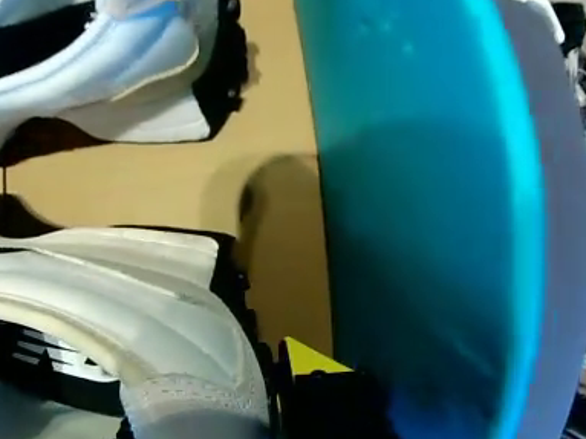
<question>If I'm looking through this camera, how far away is point column 250, row 152, in cm?</question>
<answer>Depth: 17.5cm.</answer>
<question>how far away is point column 415, row 26 from the camera in this shot
I need it in cm.</question>
<answer>Looks like 6.8cm.</answer>
<question>I want to know how far point column 195, row 156 is from the camera. I need it in cm.</question>
<answer>The depth is 17.1cm.</answer>
<question>Does point column 31, row 159 lie beyond 7.5cm of the camera?</question>
<answer>Yes</answer>
<question>camera distance: point column 309, row 106 less than point column 130, row 120?</question>
<answer>No</answer>
<question>Need depth of point column 187, row 120 from the camera. I need it in cm.</question>
<answer>15.1cm, roughly.</answer>
<question>How far is point column 309, row 106 from point column 195, row 156, in cm?</question>
<answer>Best guess: 7.2cm.</answer>
